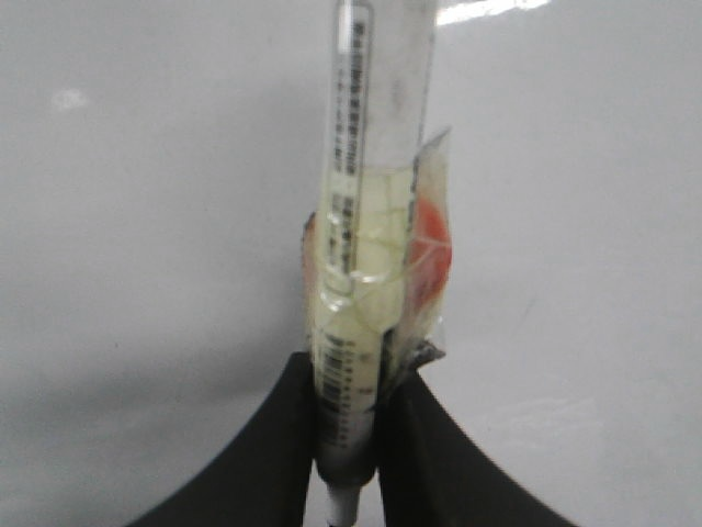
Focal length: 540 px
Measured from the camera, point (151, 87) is 14.0 cm away.
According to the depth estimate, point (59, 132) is 14.2 cm from the camera.
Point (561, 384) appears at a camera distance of 18.2 cm.
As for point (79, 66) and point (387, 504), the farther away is point (79, 66).
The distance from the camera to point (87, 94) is 14.0 cm.
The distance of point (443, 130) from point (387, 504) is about 9.3 cm.
